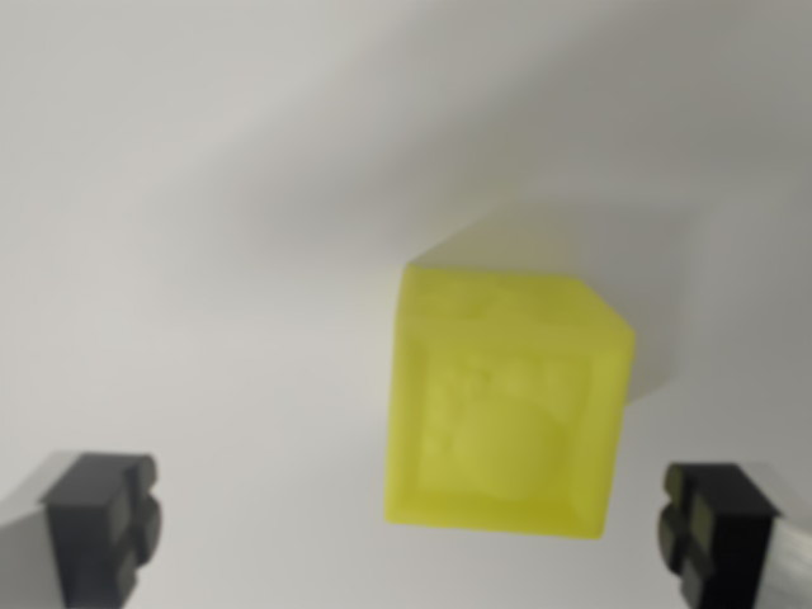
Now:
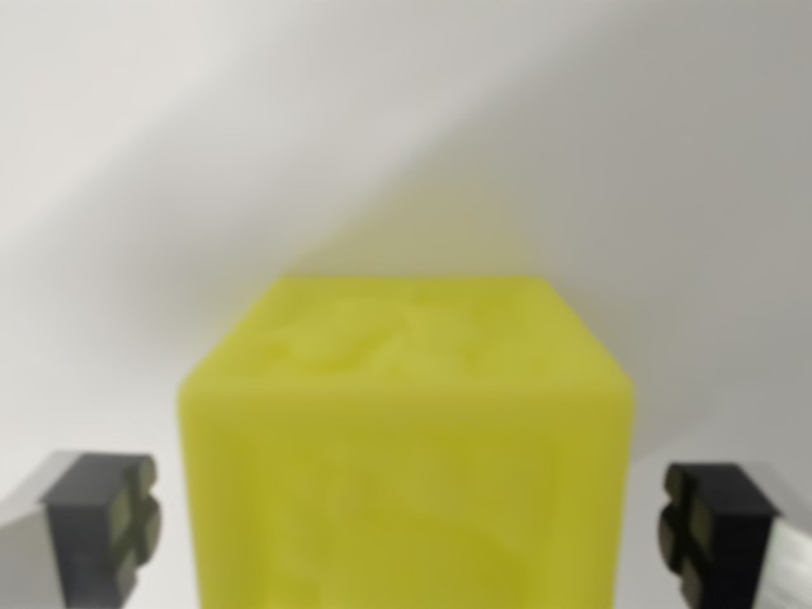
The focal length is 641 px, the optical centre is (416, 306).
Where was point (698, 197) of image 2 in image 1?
[678, 231]
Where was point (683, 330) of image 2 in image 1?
[663, 316]
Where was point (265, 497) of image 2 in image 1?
[433, 379]
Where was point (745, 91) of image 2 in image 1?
[711, 168]
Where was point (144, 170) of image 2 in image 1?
[328, 191]
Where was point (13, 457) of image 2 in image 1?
[213, 373]
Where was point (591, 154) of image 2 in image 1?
[612, 199]
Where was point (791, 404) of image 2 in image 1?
[730, 369]
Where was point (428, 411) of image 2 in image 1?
[525, 337]
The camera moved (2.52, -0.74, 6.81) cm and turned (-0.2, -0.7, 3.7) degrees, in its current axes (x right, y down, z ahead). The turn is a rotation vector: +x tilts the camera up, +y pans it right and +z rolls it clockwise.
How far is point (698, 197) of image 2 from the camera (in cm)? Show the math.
In image 1: (678, 231)
Lens distortion: small
Without the rotation = (678, 231) rotated by (0.2, 0.7, -3.7) degrees = (682, 211)
Disparity in x = 682 - 698 = -16 px
Pixels from centre = 682 - 416 = 266 px
Depth = (focal length * move right - pixels from centre * move ahead) / disparity = (641 * 2.52 - 266 * 6.81) / (-16) = (1615.32 - 1811.46) / (-16) = -196.14 / (-16) = 12.3 cm
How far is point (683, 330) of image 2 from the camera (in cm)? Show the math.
In image 1: (663, 316)
Lens distortion: small
Without the rotation = (663, 316) rotated by (0.2, 0.7, -3.7) degrees = (672, 298)
Disparity in y = 298 - 330 = -32 px
Pixels from centre = 298 - 306 = -8 px
Depth = (focal length * move down - pixels from centre * move ahead) / disparity = (641 * (-0.74) - (-8) * 6.81) / (-32) = (-474.34 - (-54.48)) / (-32) = -419.86 / (-32) = 13.1 cm
